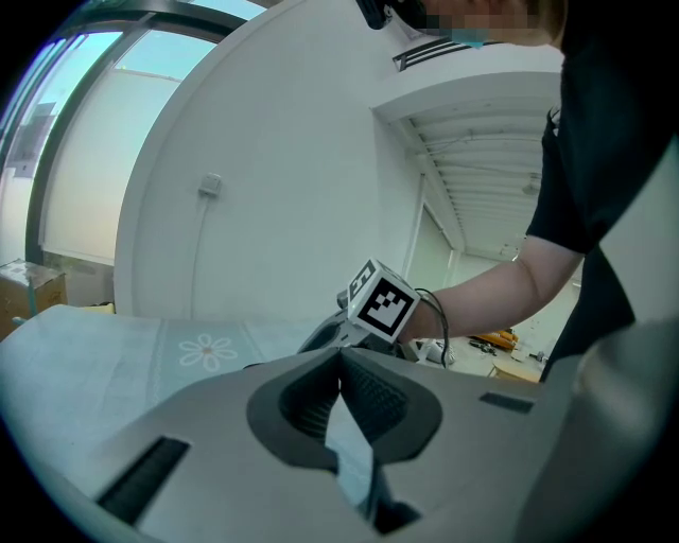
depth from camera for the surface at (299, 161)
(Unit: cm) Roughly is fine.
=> Somewhere near 81 centimetres.
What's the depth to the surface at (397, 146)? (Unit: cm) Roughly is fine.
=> 140 centimetres from the camera.
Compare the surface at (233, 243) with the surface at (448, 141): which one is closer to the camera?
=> The surface at (233, 243) is the nearer one.
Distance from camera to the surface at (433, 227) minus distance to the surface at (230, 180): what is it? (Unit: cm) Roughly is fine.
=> by 233 centimetres
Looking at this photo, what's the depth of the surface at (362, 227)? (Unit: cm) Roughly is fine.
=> 127 centimetres.
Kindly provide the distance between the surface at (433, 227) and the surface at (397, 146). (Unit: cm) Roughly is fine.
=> Just about 205 centimetres.
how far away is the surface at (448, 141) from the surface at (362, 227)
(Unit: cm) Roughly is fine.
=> ~157 centimetres
